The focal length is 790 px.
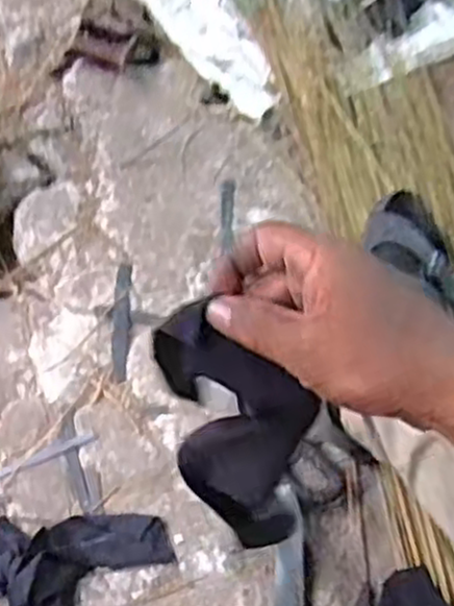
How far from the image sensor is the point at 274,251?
39.9 cm

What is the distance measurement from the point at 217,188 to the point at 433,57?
1.265 ft

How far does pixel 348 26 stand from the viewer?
109.0cm

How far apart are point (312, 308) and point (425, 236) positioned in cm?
48.5

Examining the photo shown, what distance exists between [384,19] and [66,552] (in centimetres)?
82.8

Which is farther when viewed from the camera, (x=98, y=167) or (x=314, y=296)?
(x=98, y=167)

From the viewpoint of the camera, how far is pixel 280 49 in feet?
3.440

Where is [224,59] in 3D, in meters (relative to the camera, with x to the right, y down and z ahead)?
(-0.004, -0.316, 1.044)

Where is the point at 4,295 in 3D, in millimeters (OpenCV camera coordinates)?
(-246, -8, 864)

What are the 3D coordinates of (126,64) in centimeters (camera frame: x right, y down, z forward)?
(-12.8, -30.3, 100.8)

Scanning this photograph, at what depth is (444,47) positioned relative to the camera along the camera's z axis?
3.669 ft

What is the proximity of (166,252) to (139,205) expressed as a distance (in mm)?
73

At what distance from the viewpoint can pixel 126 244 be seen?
88.9 centimetres

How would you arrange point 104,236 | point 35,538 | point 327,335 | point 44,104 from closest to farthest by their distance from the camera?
point 327,335 < point 35,538 < point 104,236 < point 44,104

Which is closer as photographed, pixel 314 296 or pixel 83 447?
pixel 314 296

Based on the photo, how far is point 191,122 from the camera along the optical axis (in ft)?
3.242

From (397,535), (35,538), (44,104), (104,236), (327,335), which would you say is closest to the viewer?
(327,335)

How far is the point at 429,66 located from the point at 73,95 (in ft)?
1.566

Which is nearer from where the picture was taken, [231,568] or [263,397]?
[263,397]

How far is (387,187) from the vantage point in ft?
3.172

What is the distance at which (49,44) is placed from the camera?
1051mm

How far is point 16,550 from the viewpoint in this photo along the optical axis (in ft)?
2.252

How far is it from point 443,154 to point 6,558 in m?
0.698
